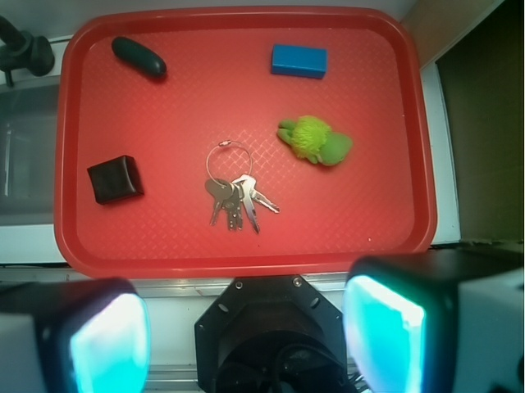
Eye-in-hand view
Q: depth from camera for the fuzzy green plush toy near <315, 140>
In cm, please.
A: roughly 26.7 cm
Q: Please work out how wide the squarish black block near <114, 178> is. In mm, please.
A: roughly 48 mm
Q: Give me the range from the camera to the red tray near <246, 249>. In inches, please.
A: roughly 11.3 in
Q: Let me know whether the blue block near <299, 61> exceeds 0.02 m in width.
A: yes
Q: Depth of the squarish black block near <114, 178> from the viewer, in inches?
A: roughly 10.8 in
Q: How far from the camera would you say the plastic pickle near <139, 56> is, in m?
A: roughly 0.285 m
